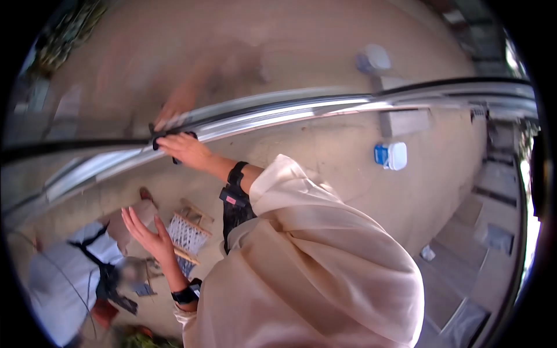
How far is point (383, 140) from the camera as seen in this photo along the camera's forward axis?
151.8cm

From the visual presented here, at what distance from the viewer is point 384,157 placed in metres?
1.439

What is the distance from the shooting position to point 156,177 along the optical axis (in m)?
1.058

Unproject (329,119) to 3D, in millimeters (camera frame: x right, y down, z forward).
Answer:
(470, -463, 1373)

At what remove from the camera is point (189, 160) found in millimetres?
397

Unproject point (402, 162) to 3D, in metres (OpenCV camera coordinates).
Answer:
(1.251, -0.126, 1.397)

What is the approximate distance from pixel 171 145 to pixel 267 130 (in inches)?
38.31

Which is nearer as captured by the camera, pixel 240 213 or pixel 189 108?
pixel 189 108

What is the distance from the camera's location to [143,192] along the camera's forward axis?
110.0cm

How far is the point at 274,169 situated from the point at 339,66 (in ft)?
4.727

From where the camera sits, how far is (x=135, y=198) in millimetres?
1125

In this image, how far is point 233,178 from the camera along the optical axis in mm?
386

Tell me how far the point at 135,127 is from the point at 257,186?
1.206 m

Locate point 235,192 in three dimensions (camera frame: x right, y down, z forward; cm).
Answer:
(-8.6, 3.8, 40.3)

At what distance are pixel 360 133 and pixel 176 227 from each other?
165.0 centimetres

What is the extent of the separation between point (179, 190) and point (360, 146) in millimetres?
1568

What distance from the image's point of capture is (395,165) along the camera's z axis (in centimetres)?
136.7

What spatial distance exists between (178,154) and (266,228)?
283 mm

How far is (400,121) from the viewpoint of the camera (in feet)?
4.700
